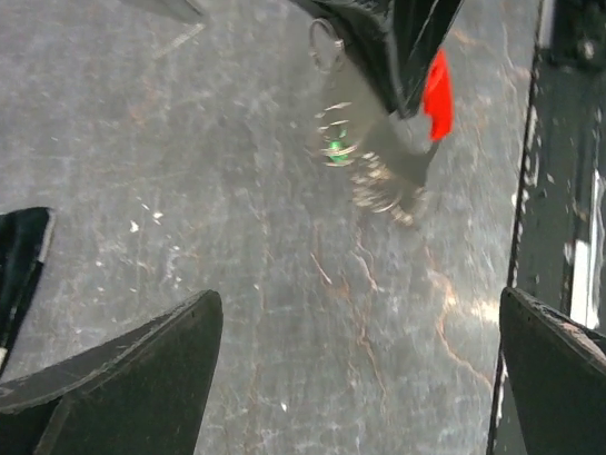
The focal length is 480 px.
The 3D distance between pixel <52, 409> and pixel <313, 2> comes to 7 inches.
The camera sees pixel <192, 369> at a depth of 5 inches.
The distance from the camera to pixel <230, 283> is 17 inches.
